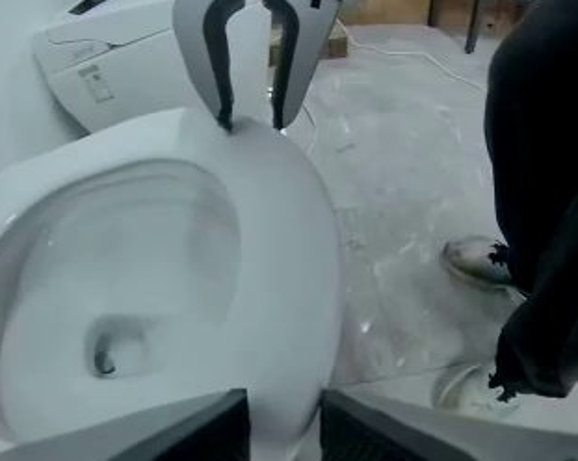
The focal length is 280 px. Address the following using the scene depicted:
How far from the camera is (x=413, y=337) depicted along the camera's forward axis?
49.4 centimetres

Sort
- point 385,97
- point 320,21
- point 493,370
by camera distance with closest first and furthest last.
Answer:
point 320,21 < point 493,370 < point 385,97

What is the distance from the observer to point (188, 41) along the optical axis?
0.17 m

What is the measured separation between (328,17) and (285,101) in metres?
0.06

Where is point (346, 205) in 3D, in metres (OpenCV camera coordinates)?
(0.142, -0.063, 0.689)

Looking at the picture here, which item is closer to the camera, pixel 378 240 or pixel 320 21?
pixel 320 21

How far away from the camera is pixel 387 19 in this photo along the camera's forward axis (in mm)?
1411

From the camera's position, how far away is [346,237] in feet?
2.09

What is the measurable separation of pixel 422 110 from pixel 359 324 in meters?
0.78

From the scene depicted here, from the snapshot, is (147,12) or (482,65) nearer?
(147,12)

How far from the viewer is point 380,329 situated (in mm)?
510

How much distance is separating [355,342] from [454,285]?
0.832 ft

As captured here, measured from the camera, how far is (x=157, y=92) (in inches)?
24.81

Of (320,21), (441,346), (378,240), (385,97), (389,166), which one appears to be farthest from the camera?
(385,97)

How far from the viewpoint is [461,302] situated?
523 millimetres

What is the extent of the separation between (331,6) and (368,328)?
50.5cm

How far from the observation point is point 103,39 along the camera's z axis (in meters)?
0.50

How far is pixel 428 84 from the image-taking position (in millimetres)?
1005

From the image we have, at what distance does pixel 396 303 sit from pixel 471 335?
166mm

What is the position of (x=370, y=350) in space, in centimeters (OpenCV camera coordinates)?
(15.6, 22.5, 48.9)

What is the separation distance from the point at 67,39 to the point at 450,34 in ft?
5.87

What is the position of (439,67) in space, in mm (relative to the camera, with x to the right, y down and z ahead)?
(662, -733, 1090)

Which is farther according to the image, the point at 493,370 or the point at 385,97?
the point at 385,97
